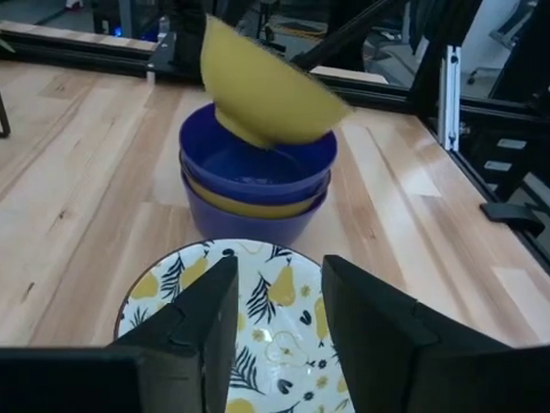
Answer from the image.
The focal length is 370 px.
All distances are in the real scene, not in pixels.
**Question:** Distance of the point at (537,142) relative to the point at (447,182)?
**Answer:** 0.309 metres

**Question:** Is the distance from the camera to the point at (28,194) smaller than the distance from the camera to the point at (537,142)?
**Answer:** yep

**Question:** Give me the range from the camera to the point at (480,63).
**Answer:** Approximately 3.521 metres.

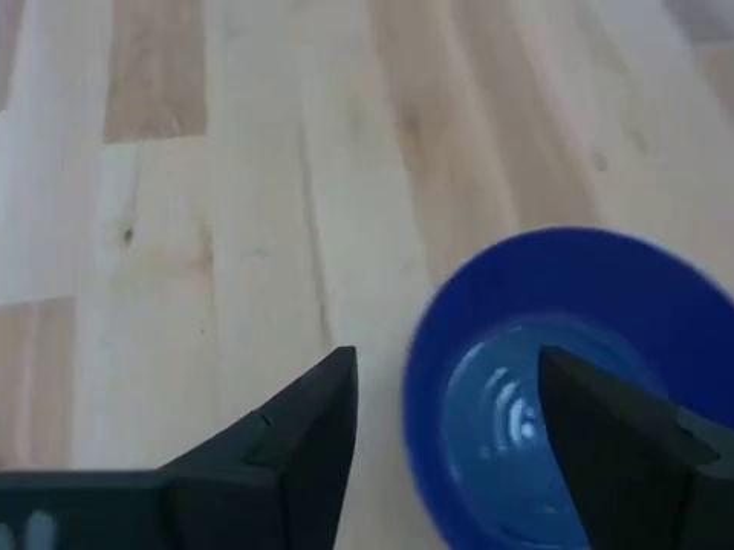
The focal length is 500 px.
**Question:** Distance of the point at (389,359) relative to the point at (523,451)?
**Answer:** 0.059 metres

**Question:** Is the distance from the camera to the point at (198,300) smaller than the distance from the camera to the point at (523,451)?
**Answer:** nope

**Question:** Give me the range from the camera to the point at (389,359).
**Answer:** Approximately 0.192 metres.

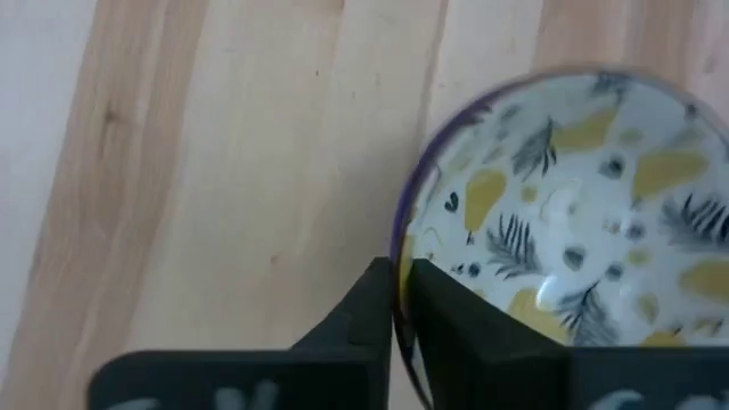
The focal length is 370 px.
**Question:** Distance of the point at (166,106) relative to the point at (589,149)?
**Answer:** 0.152 metres

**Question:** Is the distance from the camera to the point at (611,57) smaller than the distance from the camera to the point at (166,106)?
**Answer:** nope

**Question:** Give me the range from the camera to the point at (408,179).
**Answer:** Approximately 0.152 metres.

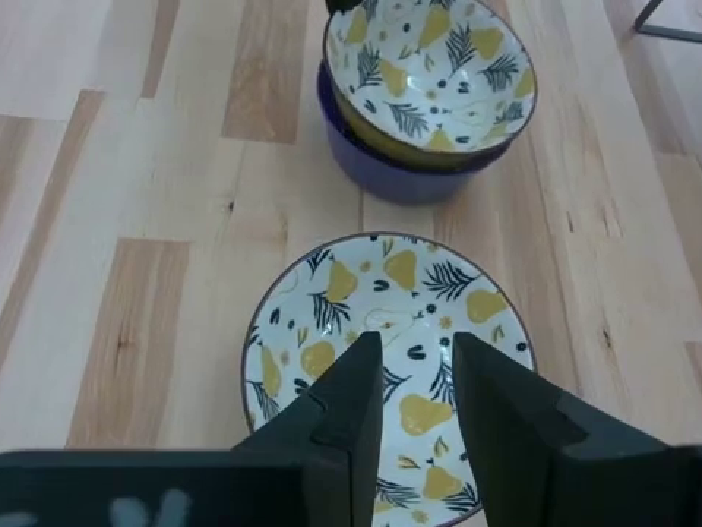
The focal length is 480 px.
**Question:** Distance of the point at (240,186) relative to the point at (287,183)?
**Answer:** 0.028 metres

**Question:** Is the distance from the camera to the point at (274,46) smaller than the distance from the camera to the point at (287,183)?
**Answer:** nope

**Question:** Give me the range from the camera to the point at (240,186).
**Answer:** Approximately 0.286 metres.

